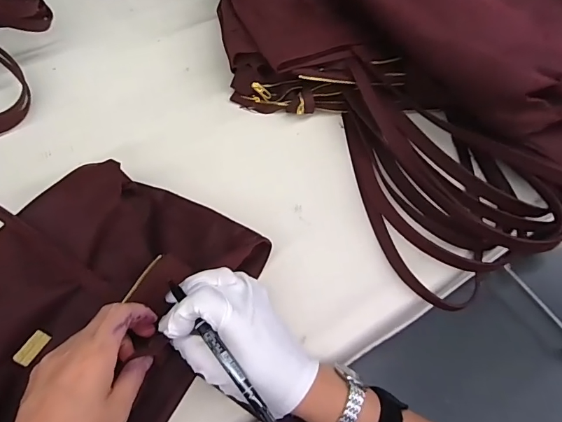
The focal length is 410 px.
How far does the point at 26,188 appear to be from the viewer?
422 mm

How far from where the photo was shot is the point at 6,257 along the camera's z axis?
0.33m

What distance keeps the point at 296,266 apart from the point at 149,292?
15.2 centimetres

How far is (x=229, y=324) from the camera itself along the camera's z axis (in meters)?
0.30

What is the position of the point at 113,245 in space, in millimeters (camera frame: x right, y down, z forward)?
(-155, 32, 359)

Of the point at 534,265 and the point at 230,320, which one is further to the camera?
the point at 534,265

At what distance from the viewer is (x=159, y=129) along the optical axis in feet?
1.64

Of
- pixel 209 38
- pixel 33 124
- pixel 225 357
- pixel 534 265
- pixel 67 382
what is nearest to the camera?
pixel 67 382

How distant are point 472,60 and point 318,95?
0.548 ft

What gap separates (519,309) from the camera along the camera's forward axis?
3.797 ft

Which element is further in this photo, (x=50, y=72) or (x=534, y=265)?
(x=534, y=265)

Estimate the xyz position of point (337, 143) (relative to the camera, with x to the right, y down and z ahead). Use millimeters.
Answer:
(67, -83, 512)

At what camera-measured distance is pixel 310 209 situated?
0.46 m

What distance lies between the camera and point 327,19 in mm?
522

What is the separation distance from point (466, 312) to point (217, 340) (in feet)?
3.59

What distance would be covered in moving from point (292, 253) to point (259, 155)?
0.446 ft

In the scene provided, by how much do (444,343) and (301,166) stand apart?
0.98 metres

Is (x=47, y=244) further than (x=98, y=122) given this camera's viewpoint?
No

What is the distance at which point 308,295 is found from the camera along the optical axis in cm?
41.1

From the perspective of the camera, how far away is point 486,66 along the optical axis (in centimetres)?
42.7

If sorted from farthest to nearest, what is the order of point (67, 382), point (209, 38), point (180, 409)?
point (209, 38) → point (180, 409) → point (67, 382)

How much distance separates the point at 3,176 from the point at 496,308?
3.958 ft

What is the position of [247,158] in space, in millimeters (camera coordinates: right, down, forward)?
(-43, -63, 490)
